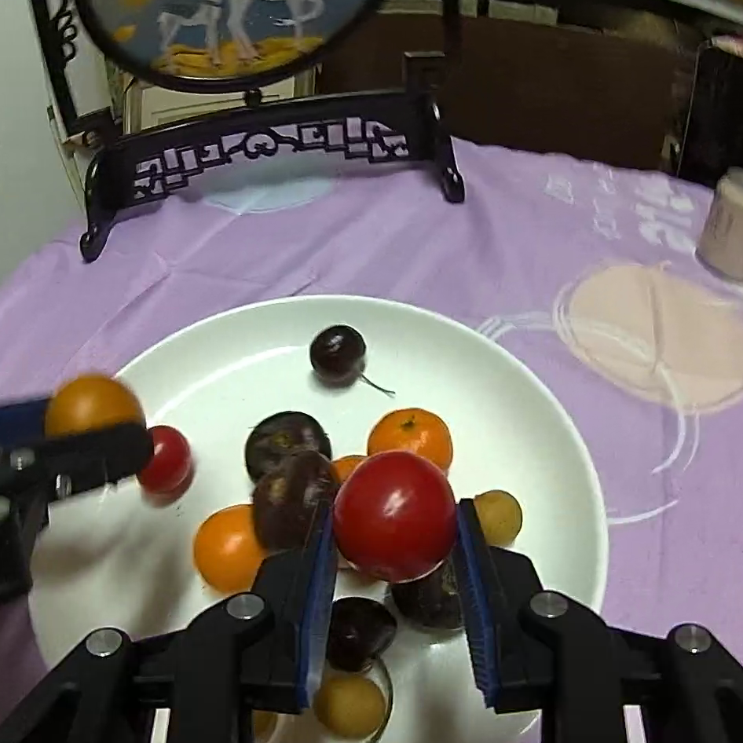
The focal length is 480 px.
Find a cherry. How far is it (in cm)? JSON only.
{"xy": [337, 353], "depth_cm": 24.7}
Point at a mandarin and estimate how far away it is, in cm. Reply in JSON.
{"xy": [410, 436], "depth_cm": 20.4}
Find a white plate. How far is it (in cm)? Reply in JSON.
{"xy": [532, 430], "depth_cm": 21.9}
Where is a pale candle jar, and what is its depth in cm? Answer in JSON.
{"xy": [737, 222], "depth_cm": 31.7}
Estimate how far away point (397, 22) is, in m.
0.854
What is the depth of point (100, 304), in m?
0.346
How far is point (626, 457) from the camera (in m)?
0.235
